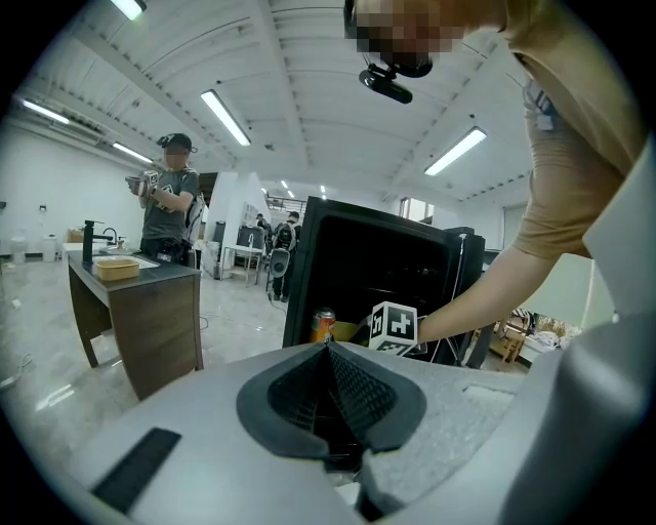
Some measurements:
quick q: the point at (425, 150) under 4 meters from the cam? Return a boolean. true
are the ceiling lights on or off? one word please on
What's the depth to the point at (383, 310)? 0.25 meters
Find the depth of the polished stone floor at pixel (241, 324). 1.63 meters
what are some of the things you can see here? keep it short gripper, can, marker cube, sink counter, people, ceiling lights
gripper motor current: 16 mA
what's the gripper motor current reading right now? 16 mA
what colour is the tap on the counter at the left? black
